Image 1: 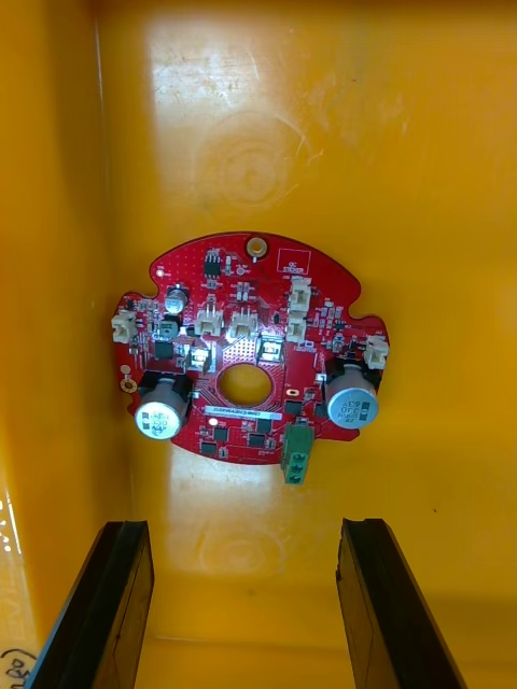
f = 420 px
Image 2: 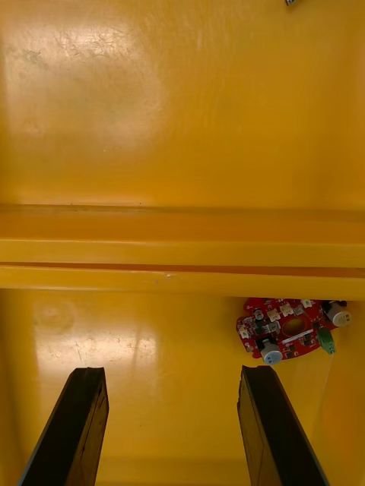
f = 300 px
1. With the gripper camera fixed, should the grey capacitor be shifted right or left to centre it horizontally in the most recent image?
Left.
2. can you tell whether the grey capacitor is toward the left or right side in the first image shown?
Right.
